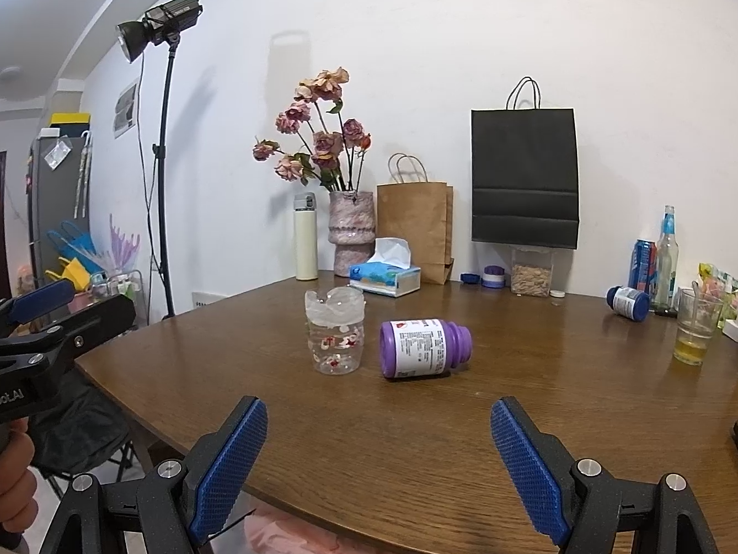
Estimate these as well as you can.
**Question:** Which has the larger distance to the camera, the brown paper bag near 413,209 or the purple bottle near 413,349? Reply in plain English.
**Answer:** Between the brown paper bag near 413,209 and the purple bottle near 413,349, the greater distance from the camera belongs to the brown paper bag.

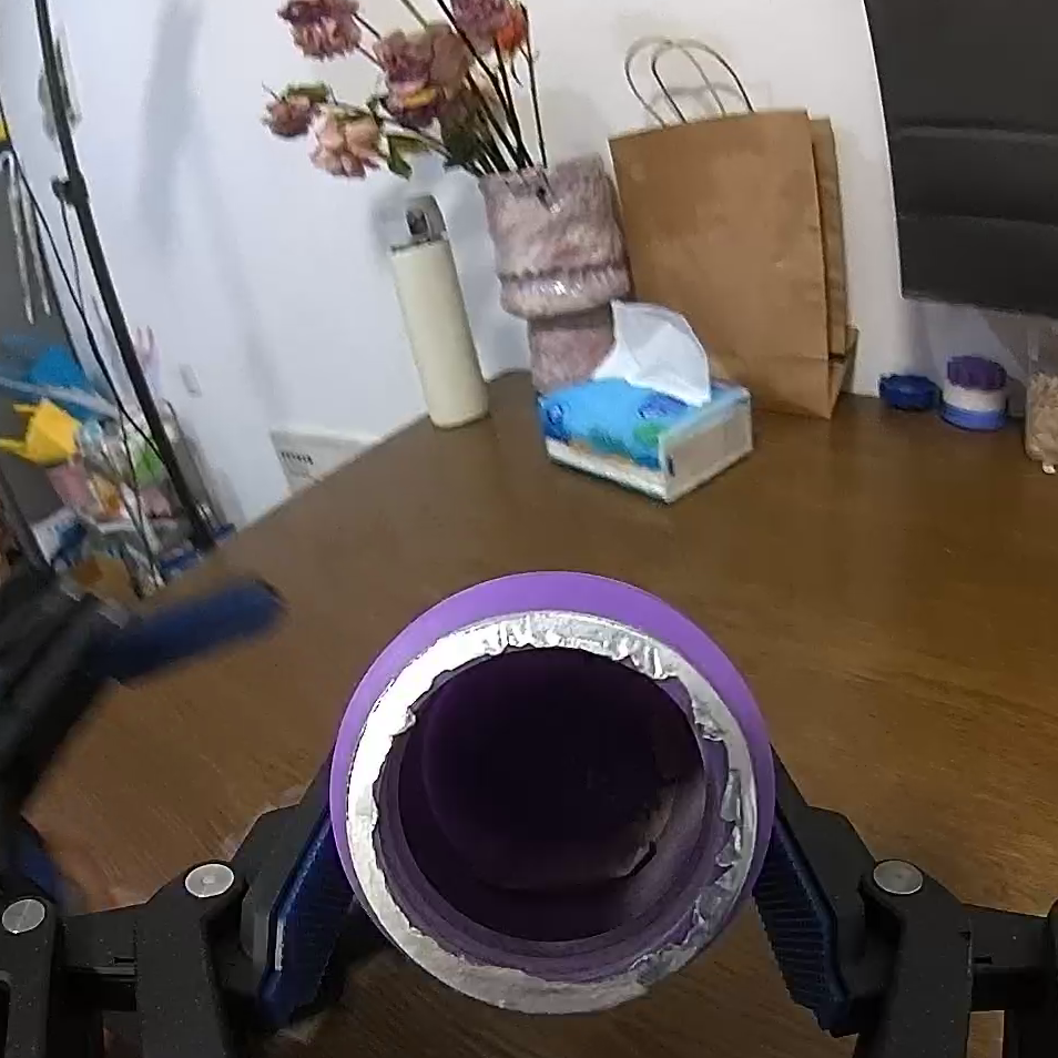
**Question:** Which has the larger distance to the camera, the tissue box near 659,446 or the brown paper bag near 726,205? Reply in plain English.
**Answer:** Between the tissue box near 659,446 and the brown paper bag near 726,205, the greater distance from the camera belongs to the brown paper bag.

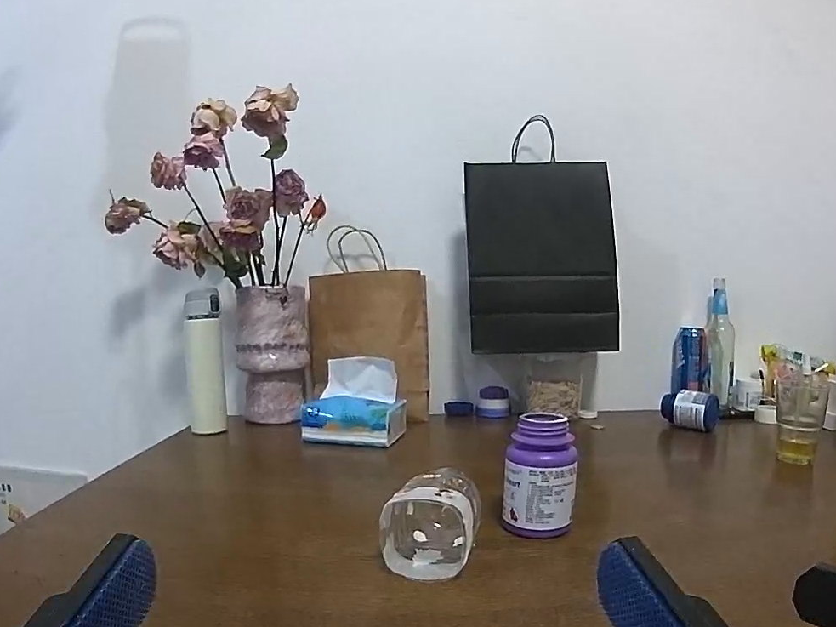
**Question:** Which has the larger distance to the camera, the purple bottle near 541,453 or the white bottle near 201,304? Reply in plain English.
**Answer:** Between the purple bottle near 541,453 and the white bottle near 201,304, the greater distance from the camera belongs to the white bottle.

